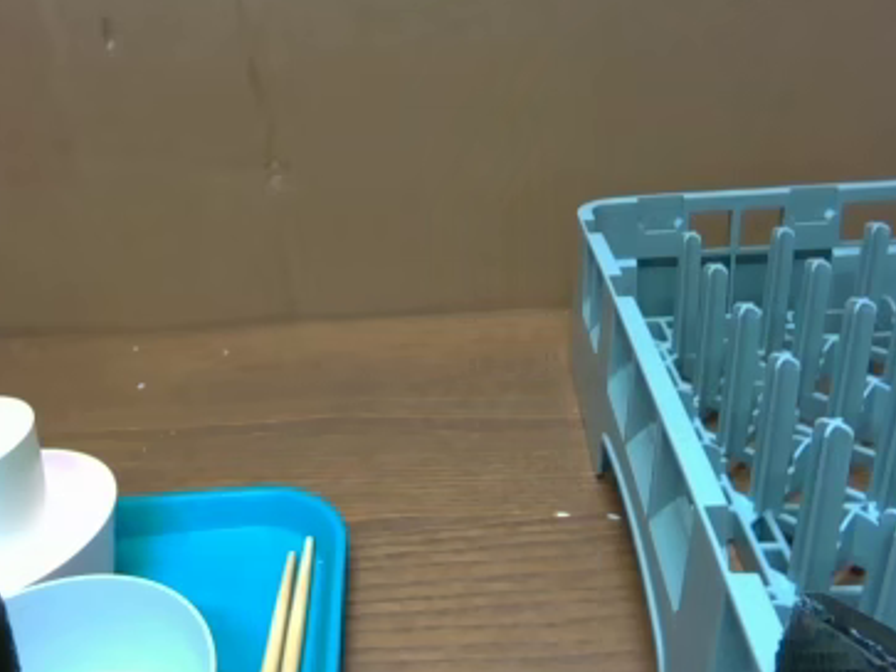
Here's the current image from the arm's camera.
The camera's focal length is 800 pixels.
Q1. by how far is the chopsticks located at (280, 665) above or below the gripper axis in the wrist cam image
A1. Down: 18.1 cm

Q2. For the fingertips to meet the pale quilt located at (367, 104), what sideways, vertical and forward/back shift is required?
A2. This image doesn't seem to have a pale quilt in it.

